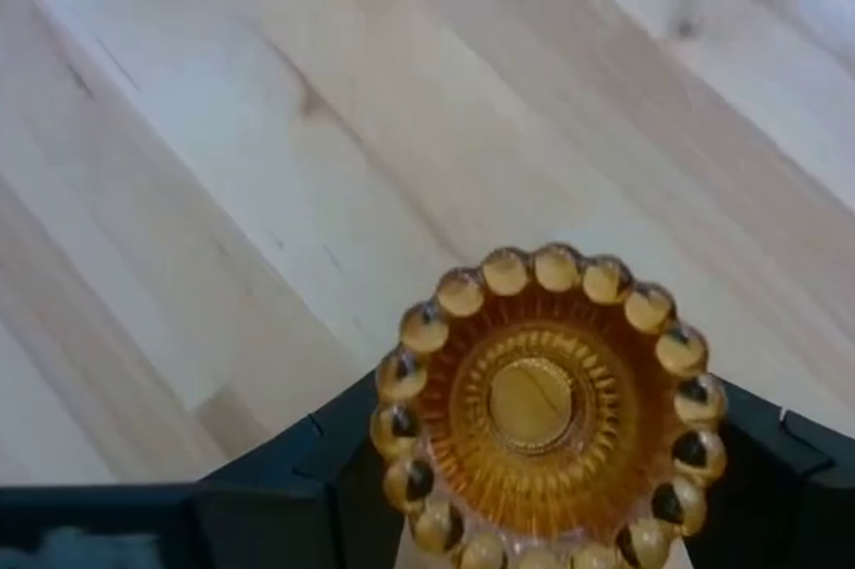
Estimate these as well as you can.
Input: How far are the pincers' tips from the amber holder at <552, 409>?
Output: Around 2.6 cm, I'd say.
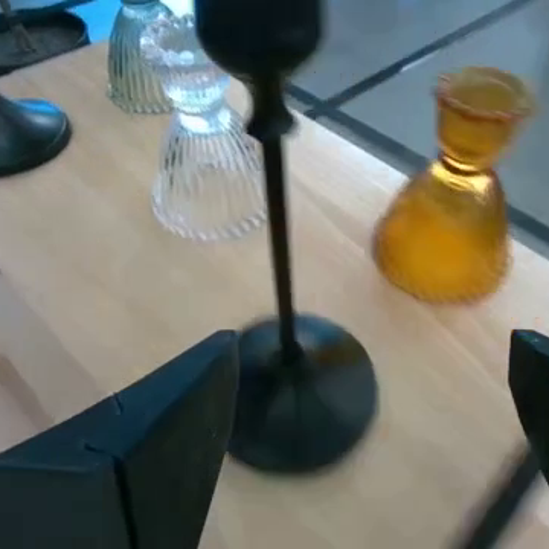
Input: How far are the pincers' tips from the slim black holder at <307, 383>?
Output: Around 8.3 cm, I'd say.
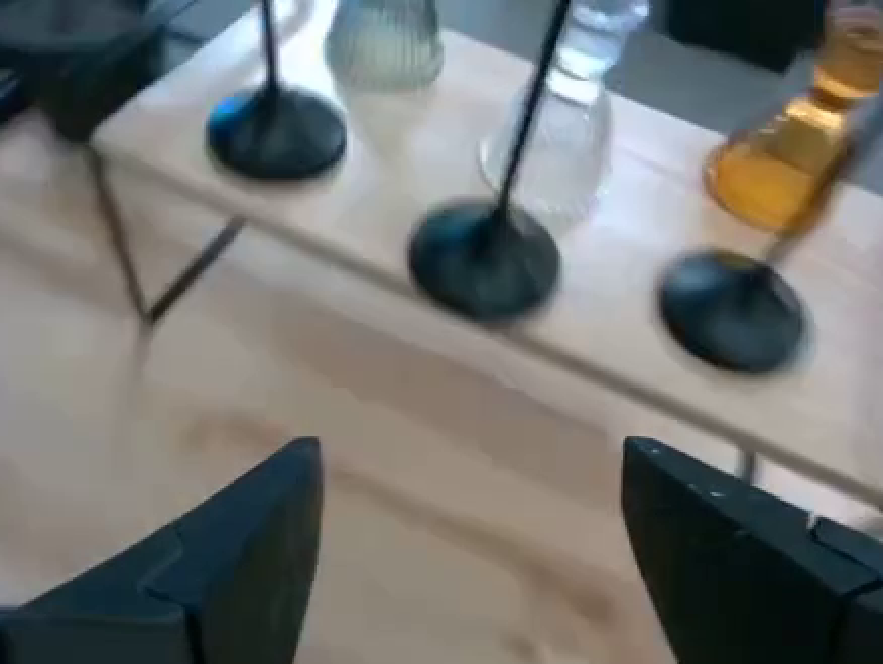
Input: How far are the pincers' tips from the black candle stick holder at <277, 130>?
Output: Around 24.6 cm, I'd say.
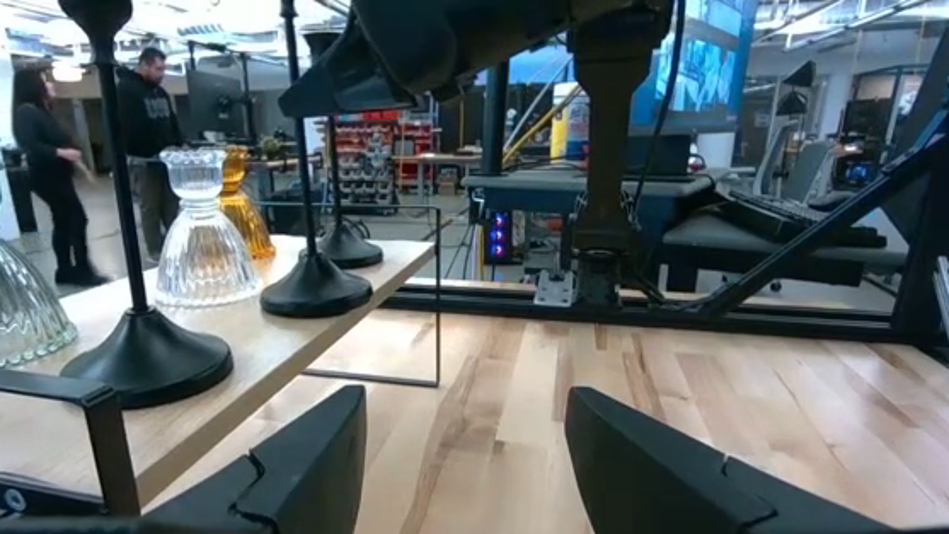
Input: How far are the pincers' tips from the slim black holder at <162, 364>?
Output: Around 18.1 cm, I'd say.
